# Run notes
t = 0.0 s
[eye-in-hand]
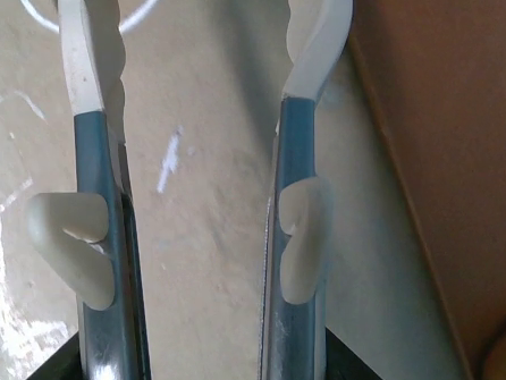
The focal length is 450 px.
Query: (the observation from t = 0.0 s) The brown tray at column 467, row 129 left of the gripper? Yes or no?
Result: No
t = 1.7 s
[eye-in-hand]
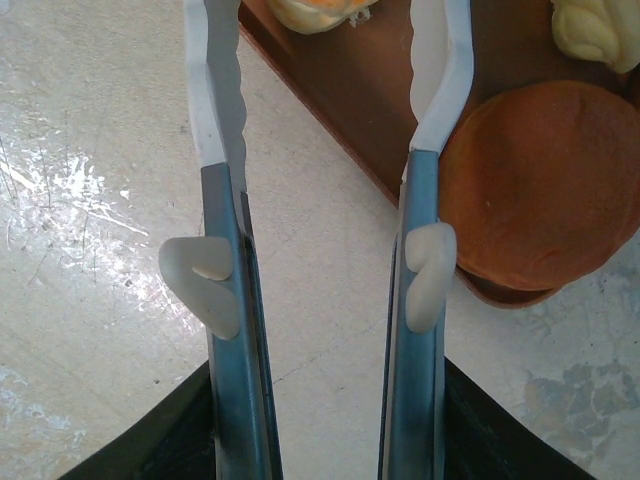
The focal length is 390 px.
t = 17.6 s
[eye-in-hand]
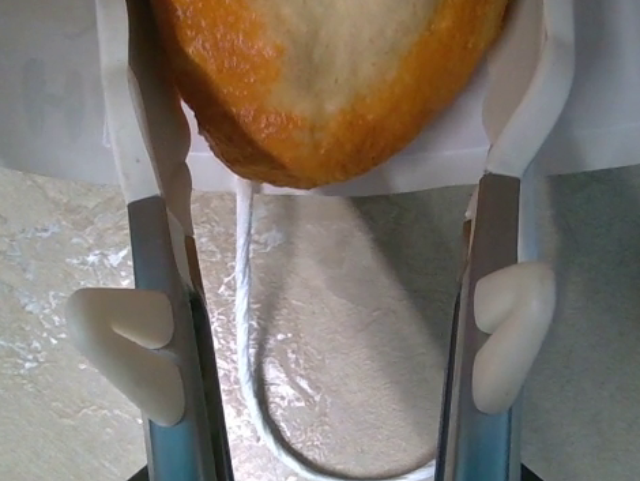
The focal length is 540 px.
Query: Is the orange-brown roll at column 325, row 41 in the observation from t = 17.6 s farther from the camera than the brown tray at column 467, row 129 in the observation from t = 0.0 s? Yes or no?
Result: No
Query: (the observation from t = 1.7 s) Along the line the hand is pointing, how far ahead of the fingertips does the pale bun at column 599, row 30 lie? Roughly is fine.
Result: About 11 cm
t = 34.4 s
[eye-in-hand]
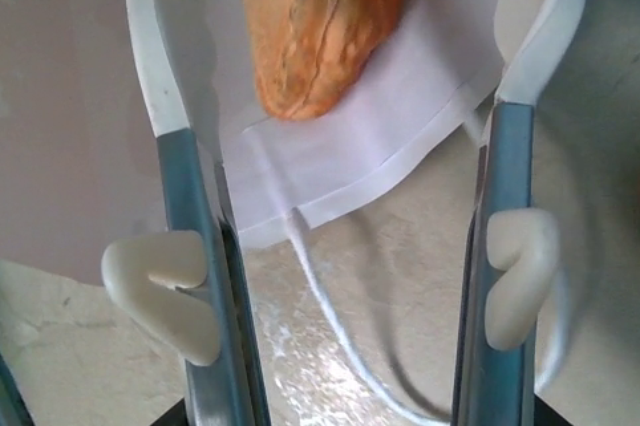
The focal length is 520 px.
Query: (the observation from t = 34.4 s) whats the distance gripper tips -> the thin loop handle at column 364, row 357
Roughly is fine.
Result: About 10 cm
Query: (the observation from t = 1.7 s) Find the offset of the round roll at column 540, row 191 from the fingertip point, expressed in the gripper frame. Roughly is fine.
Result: 8 cm to the right, 2 cm up and 7 cm forward
